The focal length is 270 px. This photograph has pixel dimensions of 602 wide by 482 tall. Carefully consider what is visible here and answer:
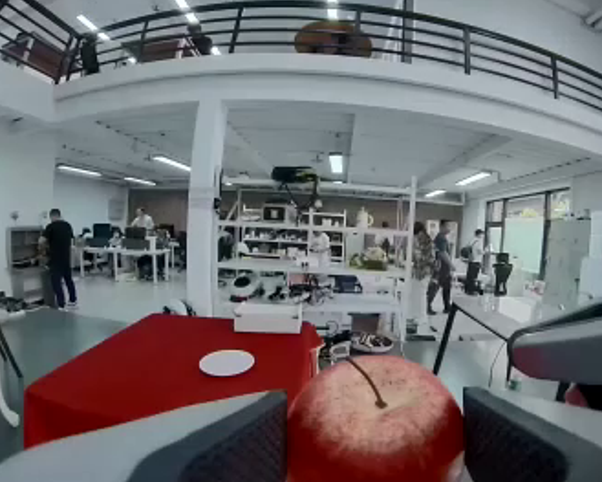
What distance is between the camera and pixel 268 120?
3866mm

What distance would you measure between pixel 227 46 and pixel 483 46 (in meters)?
3.074

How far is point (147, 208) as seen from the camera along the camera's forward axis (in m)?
7.199

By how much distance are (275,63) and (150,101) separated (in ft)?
4.636

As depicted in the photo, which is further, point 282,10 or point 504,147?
point 504,147

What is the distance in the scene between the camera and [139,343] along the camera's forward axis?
34.87 inches

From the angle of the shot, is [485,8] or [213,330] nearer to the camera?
[213,330]

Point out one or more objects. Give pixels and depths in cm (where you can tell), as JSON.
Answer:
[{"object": "apple", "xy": [376, 446]}, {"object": "plate", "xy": [224, 365], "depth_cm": 76.3}]

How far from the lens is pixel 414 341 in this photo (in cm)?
265.5

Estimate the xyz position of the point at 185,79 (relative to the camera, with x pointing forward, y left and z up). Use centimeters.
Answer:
(274.4, 127.4, 167.6)

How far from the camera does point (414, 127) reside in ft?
11.090

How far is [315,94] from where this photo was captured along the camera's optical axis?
255.5cm

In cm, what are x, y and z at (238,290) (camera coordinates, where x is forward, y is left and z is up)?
(298.0, 67.1, -51.9)

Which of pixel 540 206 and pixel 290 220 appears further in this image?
pixel 540 206

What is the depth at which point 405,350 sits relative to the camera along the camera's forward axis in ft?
8.012

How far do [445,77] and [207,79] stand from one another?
94.59 inches

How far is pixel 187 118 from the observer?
376.3 centimetres

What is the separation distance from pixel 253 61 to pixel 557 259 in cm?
509.3
